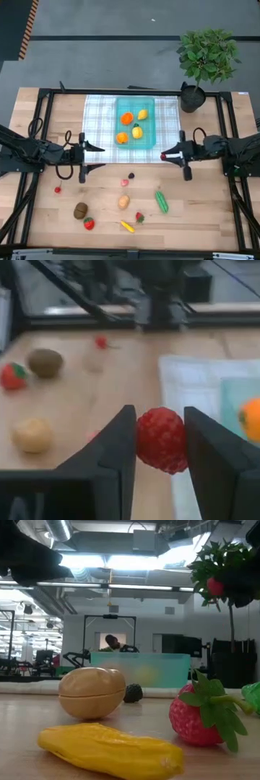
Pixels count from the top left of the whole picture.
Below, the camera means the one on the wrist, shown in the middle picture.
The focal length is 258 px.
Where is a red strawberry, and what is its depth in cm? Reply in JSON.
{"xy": [161, 441], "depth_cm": 9.9}
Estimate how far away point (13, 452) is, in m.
0.325
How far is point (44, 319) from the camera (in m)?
0.672
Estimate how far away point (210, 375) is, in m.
0.446
